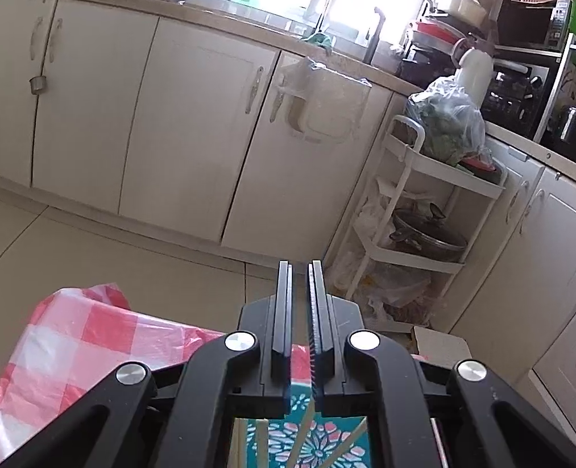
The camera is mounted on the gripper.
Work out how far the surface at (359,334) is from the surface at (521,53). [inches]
~59.1 in
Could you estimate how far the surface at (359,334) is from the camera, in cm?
The surface at (359,334) sits about 8.6 cm away.
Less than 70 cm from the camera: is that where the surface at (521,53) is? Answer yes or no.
No.
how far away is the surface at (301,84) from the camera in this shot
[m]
I'd say 0.861 m.
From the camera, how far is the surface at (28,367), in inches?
It's roughly 9.8 in from the lens.
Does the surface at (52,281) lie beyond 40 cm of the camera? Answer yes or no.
Yes.
